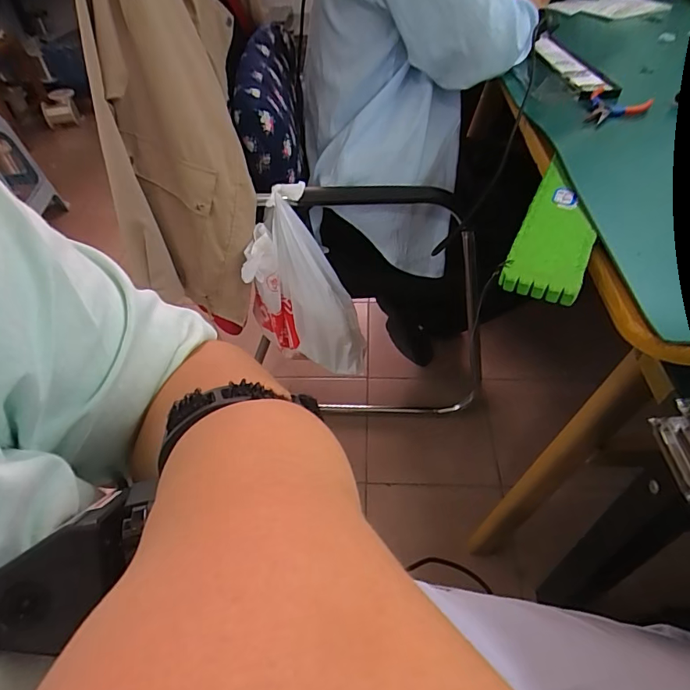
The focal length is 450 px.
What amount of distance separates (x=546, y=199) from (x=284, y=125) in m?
0.54

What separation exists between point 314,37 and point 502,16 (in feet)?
1.19

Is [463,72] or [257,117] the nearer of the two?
[463,72]

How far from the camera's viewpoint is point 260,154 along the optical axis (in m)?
0.80

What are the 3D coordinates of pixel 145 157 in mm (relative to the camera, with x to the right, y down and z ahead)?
(-313, -295, 708)

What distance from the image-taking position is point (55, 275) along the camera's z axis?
0.17 meters

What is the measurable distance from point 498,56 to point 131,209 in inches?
23.88

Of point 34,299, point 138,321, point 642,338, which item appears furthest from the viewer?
point 642,338

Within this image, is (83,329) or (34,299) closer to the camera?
(34,299)

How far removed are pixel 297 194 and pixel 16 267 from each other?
0.66 metres

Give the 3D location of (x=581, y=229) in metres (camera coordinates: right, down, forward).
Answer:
(0.214, -0.105, 0.407)

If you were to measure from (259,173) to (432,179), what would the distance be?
1.032 ft

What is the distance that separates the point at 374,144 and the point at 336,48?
0.636 feet

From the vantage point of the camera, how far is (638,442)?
2.017ft

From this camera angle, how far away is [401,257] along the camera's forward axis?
0.86 meters

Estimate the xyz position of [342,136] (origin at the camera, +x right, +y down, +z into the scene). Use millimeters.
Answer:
(-5, -365, 791)

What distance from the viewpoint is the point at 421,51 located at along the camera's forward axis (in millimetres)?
714

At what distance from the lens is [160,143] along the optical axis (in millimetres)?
692

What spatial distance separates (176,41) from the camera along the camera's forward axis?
0.71 m

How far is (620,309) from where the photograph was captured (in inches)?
14.08

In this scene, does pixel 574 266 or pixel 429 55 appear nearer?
pixel 574 266

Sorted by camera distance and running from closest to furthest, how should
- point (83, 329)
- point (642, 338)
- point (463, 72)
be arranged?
point (83, 329) → point (642, 338) → point (463, 72)

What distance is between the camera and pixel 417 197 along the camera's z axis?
782mm
